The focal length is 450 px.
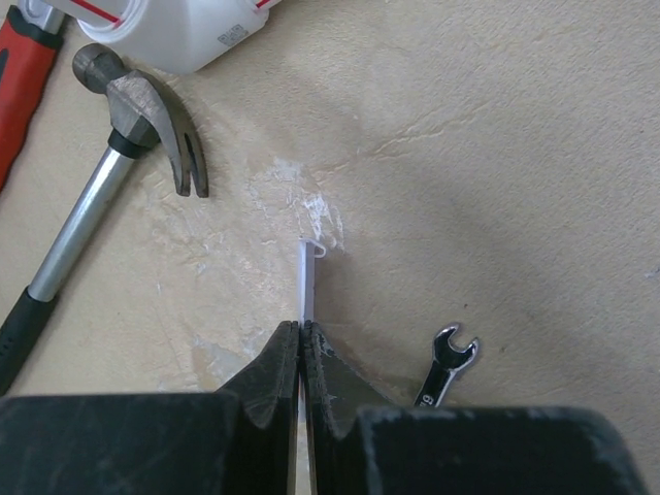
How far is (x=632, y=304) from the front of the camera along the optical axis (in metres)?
0.133

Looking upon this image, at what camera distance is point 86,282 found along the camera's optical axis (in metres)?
0.211

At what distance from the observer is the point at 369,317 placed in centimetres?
16.1

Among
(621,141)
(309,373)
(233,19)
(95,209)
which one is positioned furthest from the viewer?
(95,209)

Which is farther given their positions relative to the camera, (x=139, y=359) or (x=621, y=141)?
(x=139, y=359)

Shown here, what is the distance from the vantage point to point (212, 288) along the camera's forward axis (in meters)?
0.185

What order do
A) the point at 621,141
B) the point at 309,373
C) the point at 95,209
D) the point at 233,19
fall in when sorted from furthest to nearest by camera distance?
the point at 95,209 → the point at 233,19 → the point at 621,141 → the point at 309,373

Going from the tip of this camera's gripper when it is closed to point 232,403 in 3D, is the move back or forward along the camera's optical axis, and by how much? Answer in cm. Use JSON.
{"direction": "back", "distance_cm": 11.2}

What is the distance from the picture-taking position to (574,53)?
0.448 feet

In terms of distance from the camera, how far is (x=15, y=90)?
0.208 metres

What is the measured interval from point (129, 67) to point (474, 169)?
154 mm

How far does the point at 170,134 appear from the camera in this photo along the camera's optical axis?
0.557 ft

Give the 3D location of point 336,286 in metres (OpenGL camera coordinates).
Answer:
(0.002, -0.014, -0.165)

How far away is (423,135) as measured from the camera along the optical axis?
6.02 inches

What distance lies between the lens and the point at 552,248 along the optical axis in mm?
140

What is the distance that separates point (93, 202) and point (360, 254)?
120 millimetres

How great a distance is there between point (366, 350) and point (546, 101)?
100 millimetres

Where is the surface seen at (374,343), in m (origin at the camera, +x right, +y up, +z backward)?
(0.016, -0.035, -0.161)

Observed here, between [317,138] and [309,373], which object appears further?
[317,138]

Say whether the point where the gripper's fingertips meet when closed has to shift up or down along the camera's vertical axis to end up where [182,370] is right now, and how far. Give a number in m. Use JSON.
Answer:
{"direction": "down", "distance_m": 0.026}

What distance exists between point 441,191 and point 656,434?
95 millimetres

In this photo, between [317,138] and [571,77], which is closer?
[571,77]

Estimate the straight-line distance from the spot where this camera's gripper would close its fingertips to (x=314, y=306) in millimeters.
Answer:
22

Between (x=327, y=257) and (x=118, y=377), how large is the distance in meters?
0.121

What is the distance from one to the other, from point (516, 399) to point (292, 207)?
0.101 meters

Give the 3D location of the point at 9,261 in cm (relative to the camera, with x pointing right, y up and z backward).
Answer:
(-17.3, -0.7, -23.1)

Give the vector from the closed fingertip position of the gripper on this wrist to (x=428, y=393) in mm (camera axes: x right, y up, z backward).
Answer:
(42, -21, -5)
